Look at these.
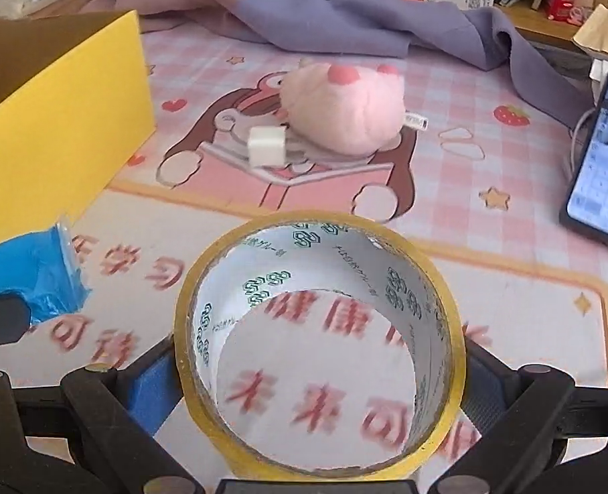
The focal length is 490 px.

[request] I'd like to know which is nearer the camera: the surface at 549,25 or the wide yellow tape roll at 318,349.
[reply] wide yellow tape roll at 318,349
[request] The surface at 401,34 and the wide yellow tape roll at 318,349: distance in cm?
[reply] 39.6
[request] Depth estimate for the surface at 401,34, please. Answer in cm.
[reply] 52.2
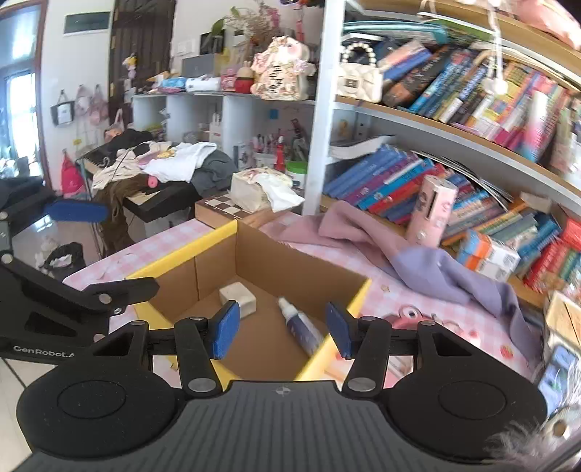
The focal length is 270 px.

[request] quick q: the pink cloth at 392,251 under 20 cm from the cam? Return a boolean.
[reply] false
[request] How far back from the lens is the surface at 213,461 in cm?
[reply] 3.5
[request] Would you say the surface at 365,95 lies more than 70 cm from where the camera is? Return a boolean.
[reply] false
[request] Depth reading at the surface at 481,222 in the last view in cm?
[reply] 52.1
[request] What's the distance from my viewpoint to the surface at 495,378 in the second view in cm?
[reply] 4.7
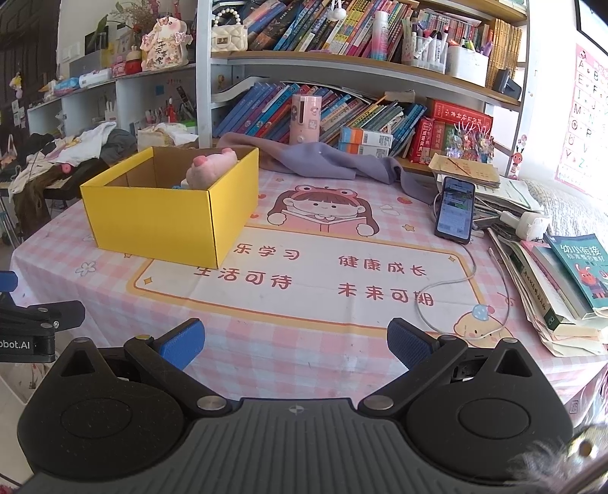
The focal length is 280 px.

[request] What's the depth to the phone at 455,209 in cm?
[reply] 50.8
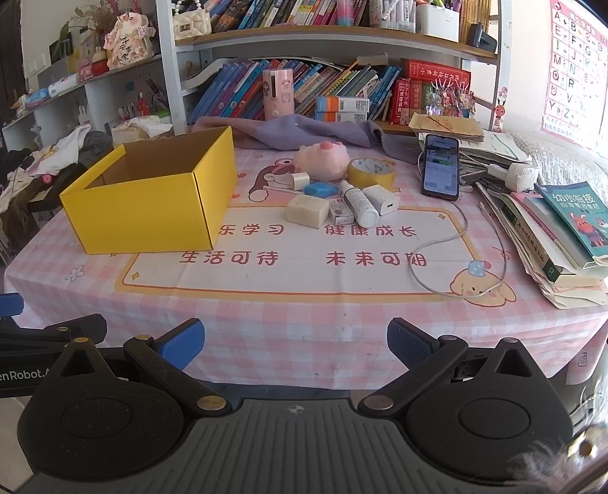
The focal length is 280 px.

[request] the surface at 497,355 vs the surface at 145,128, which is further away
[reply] surface at 145,128
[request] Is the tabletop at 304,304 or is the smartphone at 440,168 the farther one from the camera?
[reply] smartphone
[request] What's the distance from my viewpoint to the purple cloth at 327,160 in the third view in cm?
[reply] 69.0
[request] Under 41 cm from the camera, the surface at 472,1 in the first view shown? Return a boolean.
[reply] false
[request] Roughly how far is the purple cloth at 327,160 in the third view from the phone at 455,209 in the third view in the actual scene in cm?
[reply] 33.9
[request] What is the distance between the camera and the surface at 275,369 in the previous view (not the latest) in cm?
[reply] 31.0
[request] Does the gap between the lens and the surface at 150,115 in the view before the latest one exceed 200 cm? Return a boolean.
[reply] false
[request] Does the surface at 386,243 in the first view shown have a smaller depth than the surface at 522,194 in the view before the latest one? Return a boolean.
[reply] true
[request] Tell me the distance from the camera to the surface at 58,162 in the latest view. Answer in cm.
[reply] 64.7
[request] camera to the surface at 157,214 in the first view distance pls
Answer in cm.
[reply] 35.8
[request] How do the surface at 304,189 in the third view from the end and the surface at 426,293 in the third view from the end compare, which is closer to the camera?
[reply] surface at 426,293 in the third view from the end
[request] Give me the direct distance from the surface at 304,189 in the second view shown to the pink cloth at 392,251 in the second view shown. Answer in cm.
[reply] 33.9
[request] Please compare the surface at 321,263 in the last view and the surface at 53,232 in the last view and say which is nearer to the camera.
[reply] surface at 321,263 in the last view
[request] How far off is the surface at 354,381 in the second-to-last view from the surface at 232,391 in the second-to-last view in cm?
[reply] 18.1
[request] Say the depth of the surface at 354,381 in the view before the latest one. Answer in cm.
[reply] 29.5
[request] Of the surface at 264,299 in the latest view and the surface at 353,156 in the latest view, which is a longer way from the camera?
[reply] surface at 353,156 in the latest view
